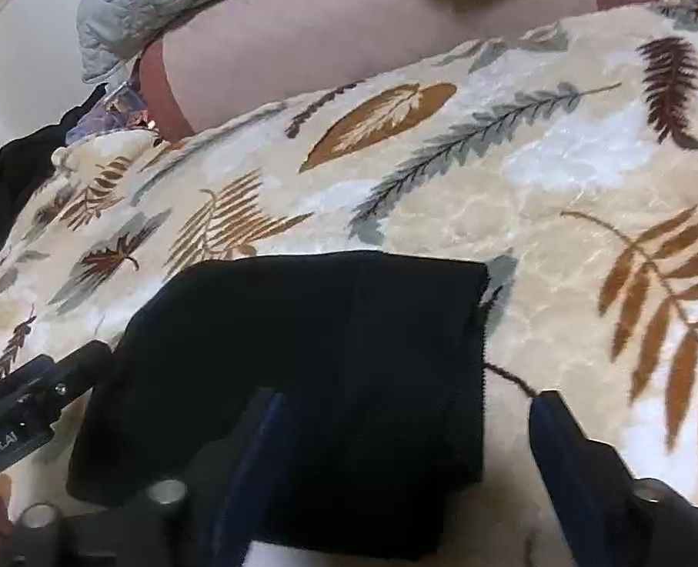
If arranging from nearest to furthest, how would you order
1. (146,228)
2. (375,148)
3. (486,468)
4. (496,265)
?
(486,468) → (496,265) → (375,148) → (146,228)

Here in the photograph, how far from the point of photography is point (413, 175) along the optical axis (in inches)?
13.58

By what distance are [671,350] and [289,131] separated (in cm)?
43.5

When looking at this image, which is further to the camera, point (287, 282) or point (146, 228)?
point (146, 228)

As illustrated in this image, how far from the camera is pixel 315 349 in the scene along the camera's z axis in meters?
0.200

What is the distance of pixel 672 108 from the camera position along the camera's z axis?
0.268m

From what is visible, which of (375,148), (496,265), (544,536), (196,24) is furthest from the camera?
(196,24)

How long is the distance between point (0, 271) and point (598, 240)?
0.817 meters

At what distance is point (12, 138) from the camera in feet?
3.802

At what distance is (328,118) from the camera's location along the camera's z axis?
0.482 meters

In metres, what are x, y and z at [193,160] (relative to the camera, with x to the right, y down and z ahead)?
(-0.197, -0.151, 0.558)

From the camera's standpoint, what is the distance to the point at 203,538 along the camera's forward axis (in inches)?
2.75

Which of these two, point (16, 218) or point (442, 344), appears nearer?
point (442, 344)

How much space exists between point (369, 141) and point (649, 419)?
32.8 centimetres

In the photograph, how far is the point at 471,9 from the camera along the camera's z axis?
0.491 meters

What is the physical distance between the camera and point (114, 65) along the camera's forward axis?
2.196 feet

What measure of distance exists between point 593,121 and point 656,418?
0.754ft

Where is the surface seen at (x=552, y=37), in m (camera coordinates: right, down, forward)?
(0.213, -0.269, 0.429)

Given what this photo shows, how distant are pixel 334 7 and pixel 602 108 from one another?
0.387 m

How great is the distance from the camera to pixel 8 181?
2.573 ft

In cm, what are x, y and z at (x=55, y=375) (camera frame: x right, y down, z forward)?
(-13.3, 4.1, 18.0)

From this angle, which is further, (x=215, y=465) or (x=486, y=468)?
(x=486, y=468)
